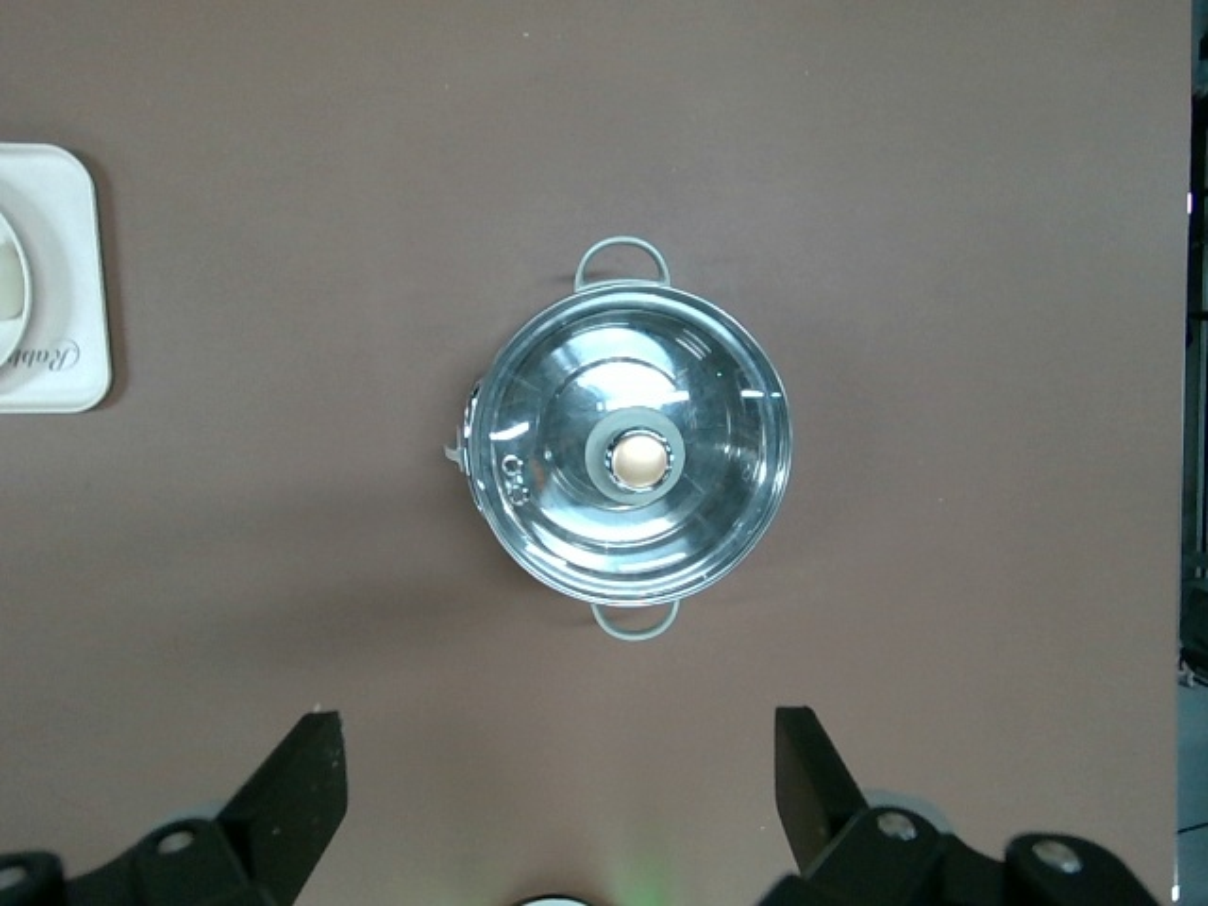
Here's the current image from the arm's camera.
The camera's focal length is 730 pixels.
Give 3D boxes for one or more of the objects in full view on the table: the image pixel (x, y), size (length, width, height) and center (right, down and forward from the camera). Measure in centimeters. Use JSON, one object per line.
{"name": "silver pot with lid", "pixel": [629, 446], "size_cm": [28.1, 25.1, 19.3], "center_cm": [3.1, 1.1, 57.9]}

